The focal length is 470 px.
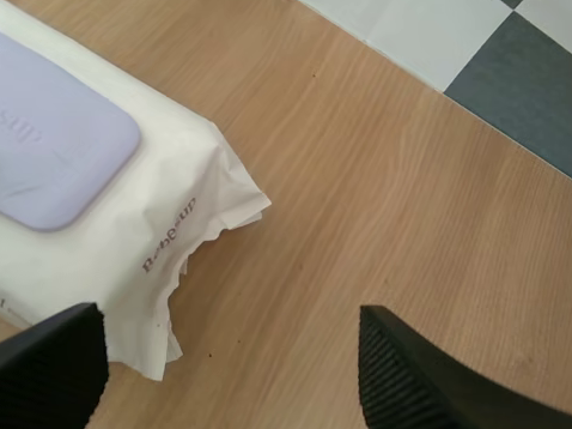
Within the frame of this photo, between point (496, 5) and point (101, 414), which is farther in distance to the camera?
point (496, 5)

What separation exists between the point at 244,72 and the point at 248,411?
217mm

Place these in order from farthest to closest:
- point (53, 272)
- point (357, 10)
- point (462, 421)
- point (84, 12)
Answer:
point (357, 10) > point (84, 12) > point (53, 272) > point (462, 421)

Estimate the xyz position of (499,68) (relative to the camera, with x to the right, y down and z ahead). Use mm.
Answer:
(159, -108, 339)

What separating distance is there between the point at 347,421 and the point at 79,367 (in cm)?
18.8

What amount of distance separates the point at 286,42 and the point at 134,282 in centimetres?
22.5

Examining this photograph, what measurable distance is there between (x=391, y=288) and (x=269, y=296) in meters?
0.08

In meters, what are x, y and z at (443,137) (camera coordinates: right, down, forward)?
(0.120, -0.059, 0.353)

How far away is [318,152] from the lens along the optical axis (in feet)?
1.03

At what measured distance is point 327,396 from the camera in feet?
0.84

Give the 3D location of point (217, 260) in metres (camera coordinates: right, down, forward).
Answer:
(-0.039, 0.026, 0.266)

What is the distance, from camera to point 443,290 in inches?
11.89

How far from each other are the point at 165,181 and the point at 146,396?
0.11m

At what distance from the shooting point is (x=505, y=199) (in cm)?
34.7

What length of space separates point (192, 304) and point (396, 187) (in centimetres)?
16.0

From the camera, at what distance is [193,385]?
238mm

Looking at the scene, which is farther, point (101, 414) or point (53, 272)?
point (101, 414)

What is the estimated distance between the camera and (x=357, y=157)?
322 millimetres

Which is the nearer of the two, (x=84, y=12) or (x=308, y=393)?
(x=308, y=393)

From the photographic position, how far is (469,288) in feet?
1.01

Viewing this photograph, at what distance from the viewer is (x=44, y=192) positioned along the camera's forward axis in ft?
0.60

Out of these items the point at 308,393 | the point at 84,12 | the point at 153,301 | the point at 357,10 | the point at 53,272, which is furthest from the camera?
the point at 357,10

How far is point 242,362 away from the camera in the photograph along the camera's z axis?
249 millimetres
